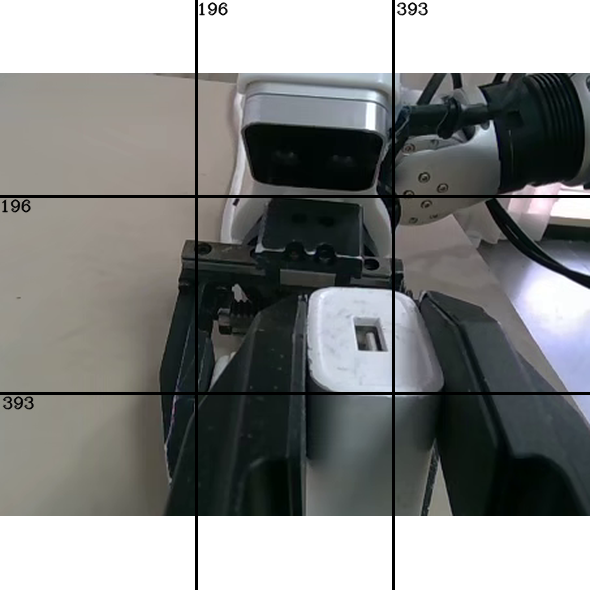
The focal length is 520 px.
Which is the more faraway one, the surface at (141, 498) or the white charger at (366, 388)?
surface at (141, 498)

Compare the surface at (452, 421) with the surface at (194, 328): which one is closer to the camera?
surface at (452, 421)

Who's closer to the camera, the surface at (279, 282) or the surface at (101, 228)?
surface at (279, 282)

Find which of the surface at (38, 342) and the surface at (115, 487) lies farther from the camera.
surface at (38, 342)

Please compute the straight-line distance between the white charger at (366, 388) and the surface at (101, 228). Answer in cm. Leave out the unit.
25.5

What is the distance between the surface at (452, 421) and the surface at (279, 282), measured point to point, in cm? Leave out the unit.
10.5

